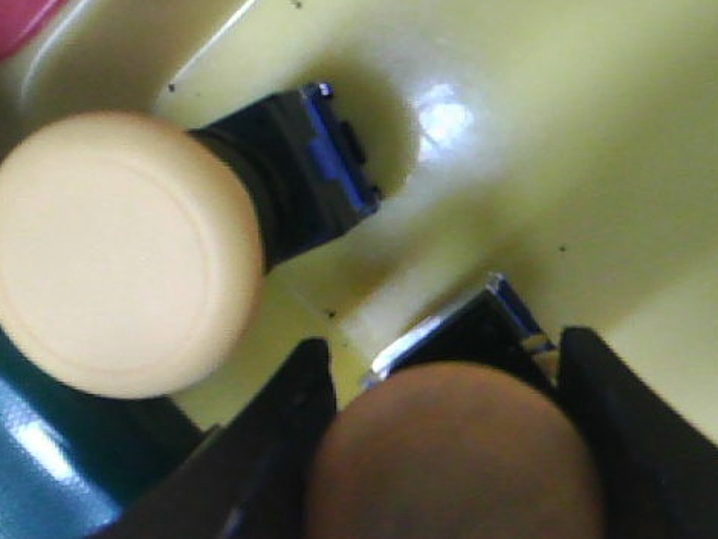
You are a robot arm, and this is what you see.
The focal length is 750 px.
to point at the yellow button how must the gripper move in left right and up down
Use cm.
left: 4.4 centimeters; up: 2.8 centimeters
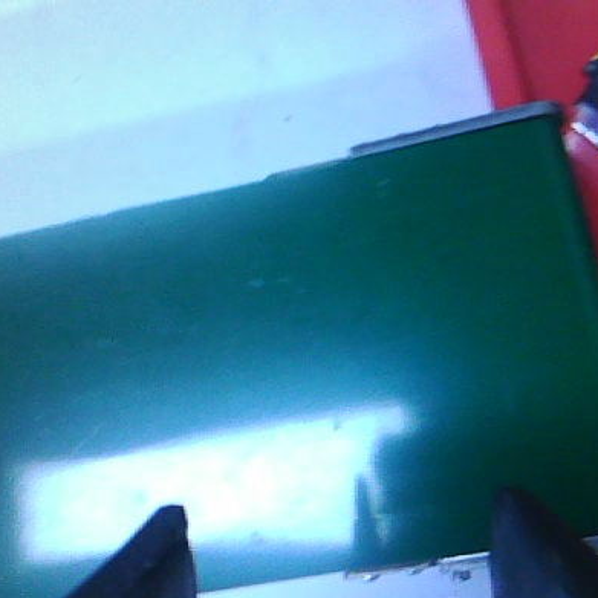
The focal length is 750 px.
to point at the bright red tray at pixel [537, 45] how must the gripper move in left right and up down
Use cm.
right: 8.9 centimeters; up: 8.0 centimeters
